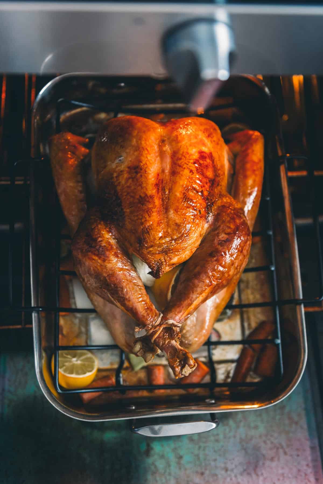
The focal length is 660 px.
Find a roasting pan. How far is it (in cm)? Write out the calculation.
Pixel: (274, 238)
Opposite edges: (110, 79), (233, 408)
Span in the image = √((233 − 110)² + (408 − 79)²) = 351 px
Actual span ≈ 44.6 cm
Depth = focal length × actual span / span in the image = 660 × 44.6 / 351 = 83.9 cm
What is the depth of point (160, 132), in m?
0.765
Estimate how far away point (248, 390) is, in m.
0.821
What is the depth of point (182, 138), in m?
0.760
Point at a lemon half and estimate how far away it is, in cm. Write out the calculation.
Pixel: (76, 368)
Opposite edges: (52, 372), (98, 364)
Span in the image = √((98 − 52)² + (372 − 364)²) = 47 px
Actual span ≈ 5.7 cm
Depth = focal length × actual span / span in the image = 660 × 5.7 / 47 = 80.0 cm
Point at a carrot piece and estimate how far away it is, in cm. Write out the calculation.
Pixel: (251, 351)
Opposite edges: (234, 382), (268, 321)
Span in the image = √((268 − 234)² + (382 − 321)²) = 70 px
Actual span ≈ 9.2 cm
Depth = focal length × actual span / span in the image = 660 × 9.2 / 70 = 86.7 cm
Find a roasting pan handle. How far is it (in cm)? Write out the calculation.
Pixel: (175, 428)
Opposite edges: (131, 431), (218, 424)
Span in the image = √((218 − 131)² + (431 − 424)²) = 87 px
Actual span ≈ 10.0 cm
Depth = focal length × actual span / span in the image = 660 × 10.0 / 87 = 75.9 cm
